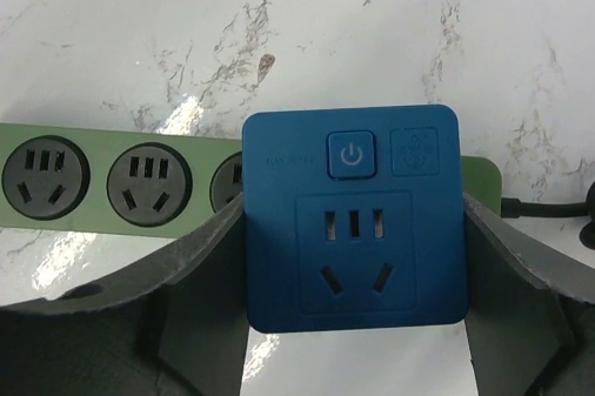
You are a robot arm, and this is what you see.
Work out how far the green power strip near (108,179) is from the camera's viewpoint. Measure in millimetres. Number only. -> 199
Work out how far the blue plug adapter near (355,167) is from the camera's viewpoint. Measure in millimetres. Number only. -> 121
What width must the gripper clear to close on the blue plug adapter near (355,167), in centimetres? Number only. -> 5.7
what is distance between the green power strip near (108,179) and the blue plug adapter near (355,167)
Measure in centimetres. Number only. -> 13.4
